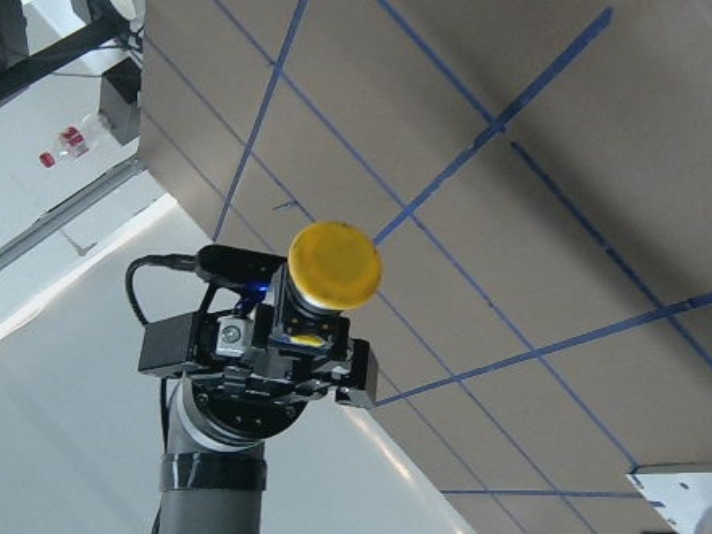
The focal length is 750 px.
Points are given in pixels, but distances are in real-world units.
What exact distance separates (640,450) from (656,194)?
40.8cm

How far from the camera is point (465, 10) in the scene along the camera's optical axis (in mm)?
643

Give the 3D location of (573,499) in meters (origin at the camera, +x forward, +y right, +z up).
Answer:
(1.122, 0.329, -0.351)

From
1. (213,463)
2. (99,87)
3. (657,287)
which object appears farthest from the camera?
(99,87)

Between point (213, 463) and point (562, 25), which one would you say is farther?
point (562, 25)

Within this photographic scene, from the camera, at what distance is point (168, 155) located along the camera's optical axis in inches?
56.48

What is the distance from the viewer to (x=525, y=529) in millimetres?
1367

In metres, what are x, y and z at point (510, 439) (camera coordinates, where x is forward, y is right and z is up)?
(1.153, 0.240, -0.268)

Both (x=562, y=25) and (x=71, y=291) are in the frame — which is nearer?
(x=562, y=25)

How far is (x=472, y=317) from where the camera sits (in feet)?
3.23

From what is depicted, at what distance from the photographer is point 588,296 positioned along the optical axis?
77.8 cm

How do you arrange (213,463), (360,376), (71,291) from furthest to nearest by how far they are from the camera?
(71,291) → (213,463) → (360,376)

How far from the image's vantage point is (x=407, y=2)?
68.7cm

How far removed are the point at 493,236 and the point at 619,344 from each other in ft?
0.58

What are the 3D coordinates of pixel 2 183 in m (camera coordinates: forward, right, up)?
(2.468, -1.167, 0.277)

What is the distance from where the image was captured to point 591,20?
0.56 meters

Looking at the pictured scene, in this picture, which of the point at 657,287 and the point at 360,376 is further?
the point at 657,287

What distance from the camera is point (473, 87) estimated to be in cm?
69.7

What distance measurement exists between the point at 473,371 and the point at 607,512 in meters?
0.28

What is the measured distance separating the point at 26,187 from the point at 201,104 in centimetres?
156.5

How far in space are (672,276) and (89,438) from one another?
2.08m

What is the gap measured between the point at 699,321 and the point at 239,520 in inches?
17.55

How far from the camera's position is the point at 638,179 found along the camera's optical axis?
62.5 centimetres
